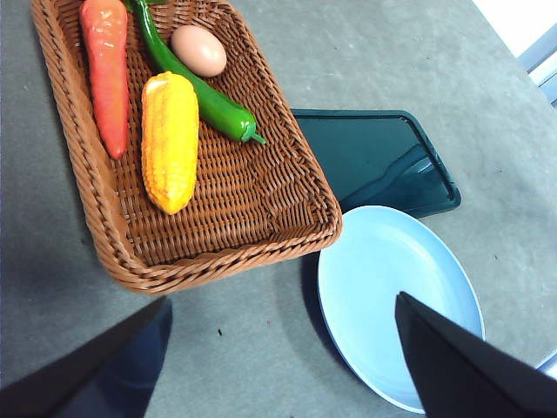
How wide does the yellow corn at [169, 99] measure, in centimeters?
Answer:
Around 4.2cm
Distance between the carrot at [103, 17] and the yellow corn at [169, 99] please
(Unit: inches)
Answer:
Around 3.4in
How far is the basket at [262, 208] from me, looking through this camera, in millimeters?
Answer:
Around 377mm
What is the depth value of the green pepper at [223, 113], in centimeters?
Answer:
Around 37.2cm
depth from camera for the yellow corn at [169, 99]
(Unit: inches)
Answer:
Around 12.9in
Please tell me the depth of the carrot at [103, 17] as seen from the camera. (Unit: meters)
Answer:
Around 0.327m
